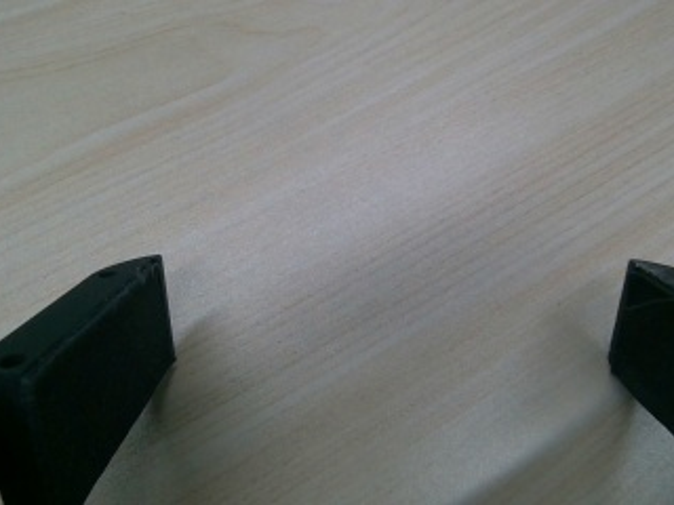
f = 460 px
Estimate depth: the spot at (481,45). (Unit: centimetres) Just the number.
14.2
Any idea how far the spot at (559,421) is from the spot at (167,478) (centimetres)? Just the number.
8.8
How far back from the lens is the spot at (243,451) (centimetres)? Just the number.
10.2
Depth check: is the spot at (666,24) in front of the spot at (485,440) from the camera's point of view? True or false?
false
